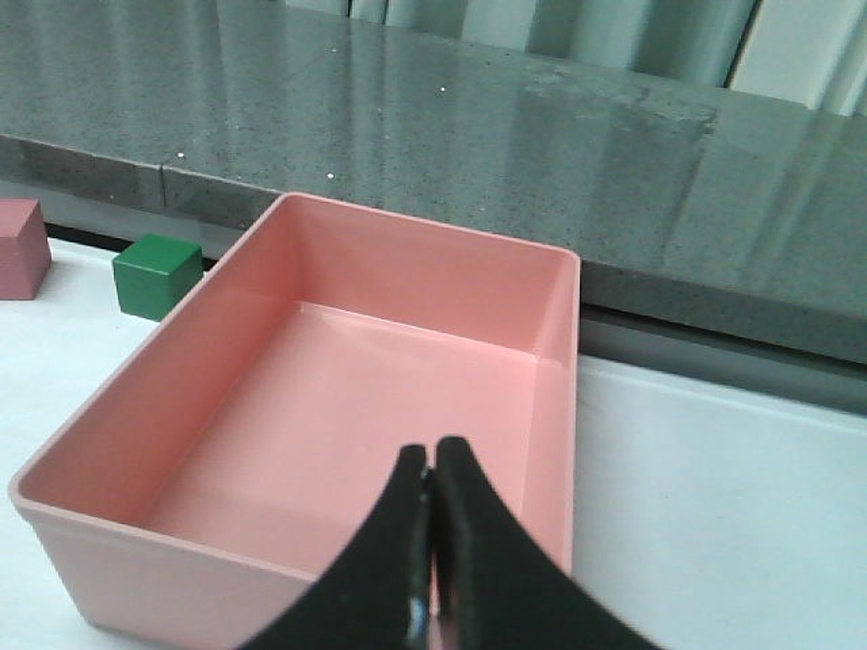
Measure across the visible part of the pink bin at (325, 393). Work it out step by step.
Real size ≈ 25.2 cm
Opposite edges: (72, 417), (575, 430)
Apparent size = √((575 − 72)² + (430 − 417)²) = 503 px
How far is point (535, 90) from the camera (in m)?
0.90
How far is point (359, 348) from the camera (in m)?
0.54
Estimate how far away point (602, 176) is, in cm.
67.6
